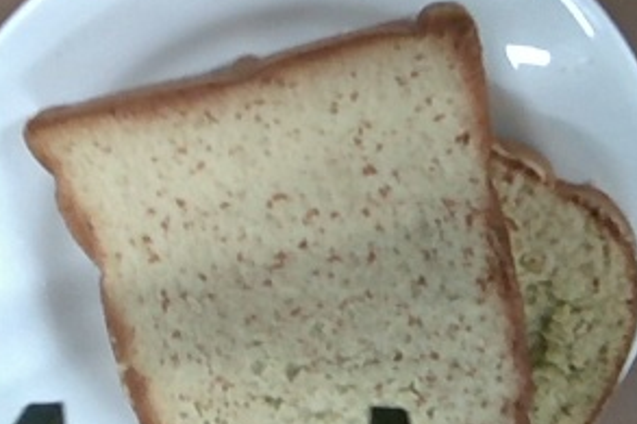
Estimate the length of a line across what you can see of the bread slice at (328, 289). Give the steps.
Physical span ≈ 11.2 cm
Edges: (113, 348), (505, 241)
Apparent span = sqrt((505 - 113)^2 + (348 - 241)^2) = 406 px
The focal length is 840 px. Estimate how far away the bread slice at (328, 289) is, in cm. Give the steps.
Depth = focal length * physical span / apparent span = 840 * 11.2 / 406 = 23.2 cm
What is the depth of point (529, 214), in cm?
24.4
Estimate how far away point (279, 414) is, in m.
0.242
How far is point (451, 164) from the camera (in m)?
0.223
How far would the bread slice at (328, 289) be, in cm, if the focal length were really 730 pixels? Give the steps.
Depth = focal length * physical span / apparent span = 730 * 11.2 / 406 = 20.1 cm
